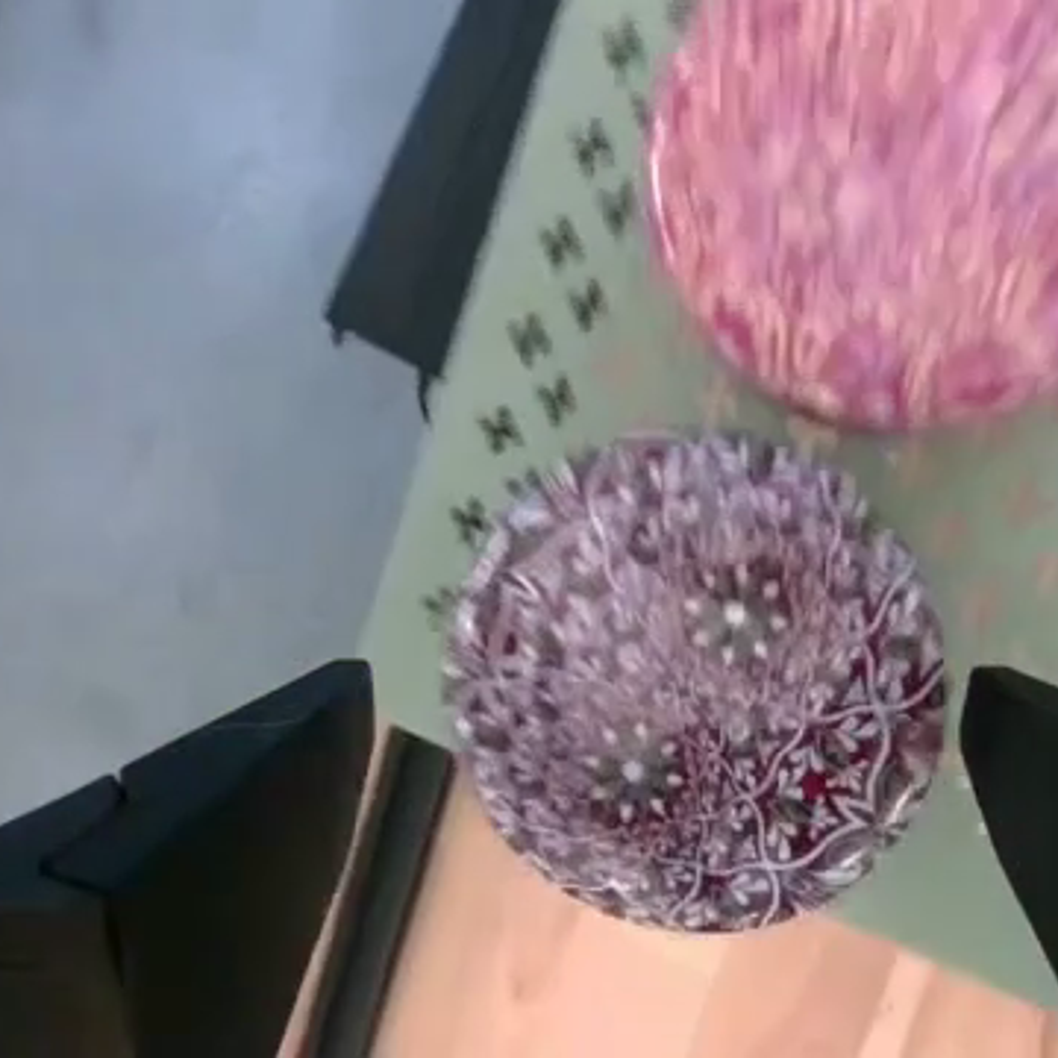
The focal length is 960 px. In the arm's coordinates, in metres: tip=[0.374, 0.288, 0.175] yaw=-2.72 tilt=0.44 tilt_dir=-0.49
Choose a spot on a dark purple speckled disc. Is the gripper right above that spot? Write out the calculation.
Dark purple speckled disc: pixel (692, 677)
Going straight down, the gripper lands at: (664, 704)
Gap right in the image ~ 0.003 m
Gap up in the image ~ 0.003 m
Image right, in the arm's axes = (cos(yaw), sin(yaw)) = (cos(-2.72), sin(-2.72)) = (-0.912, -0.409)
Image up, in the arm's axes = (-sin(yaw), cos(yaw)) = (0.409, -0.912)
Move = gap right * image right + gap up * image up = 0.003 * (-0.912, -0.409) + 0.003 * (0.409, -0.912) = (-0.002, -0.004) m
Target = tip + move = (0.374, 0.288) + (-0.002, -0.004) = (0.372, 0.284) m
Distance to move = sqrt((-0.002)**2 + (-0.004)**2) = 0.004 m
Lined up (within 0.02 m)? 0.004 < 0.02, so yes
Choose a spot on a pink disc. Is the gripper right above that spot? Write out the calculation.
Pink disc: pixel (938, 192)
Going straight down, the gripper lands at: (664, 704)
Gap right in the image ~ 0.029 m
Gap up in the image ~ 0.055 m
Image right, in the arm's axes = (cos(yaw), sin(yaw)) = (cos(-2.72), sin(-2.72)) = (-0.912, -0.409)
Image up, in the arm's axes = (-sin(yaw), cos(yaw)) = (0.409, -0.912)
Move = gap right * image right + gap up * image up = 0.029 * (-0.912, -0.409) + 0.055 * (0.409, -0.912) = (-0.004, -0.062) m
Target = tip + move = (0.374, 0.288) + (-0.004, -0.062) = (0.370, 0.226) m
Distance to move = sqrt((-0.004)**2 + (-0.062)**2) = 0.062 m
Lined up (within 0.02 m)? 0.062 >= 0.02, so no
